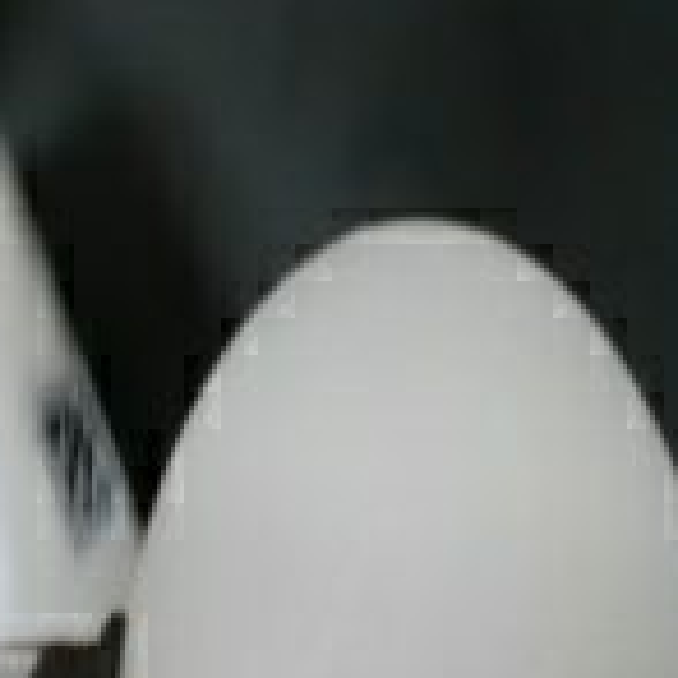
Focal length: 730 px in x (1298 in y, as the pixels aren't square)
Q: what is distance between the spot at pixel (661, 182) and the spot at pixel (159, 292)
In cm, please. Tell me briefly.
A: Around 13.4cm.
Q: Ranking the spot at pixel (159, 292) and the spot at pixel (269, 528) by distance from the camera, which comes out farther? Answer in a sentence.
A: That would be the spot at pixel (159, 292).
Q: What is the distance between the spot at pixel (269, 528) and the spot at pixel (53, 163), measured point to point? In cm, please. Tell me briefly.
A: roughly 15.3cm
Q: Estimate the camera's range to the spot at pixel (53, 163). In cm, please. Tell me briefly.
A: 20.4cm, roughly.
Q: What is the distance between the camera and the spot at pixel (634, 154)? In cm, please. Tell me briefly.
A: About 17.8cm from the camera.
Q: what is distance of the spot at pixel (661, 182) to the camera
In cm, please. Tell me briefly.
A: About 17.8cm from the camera.
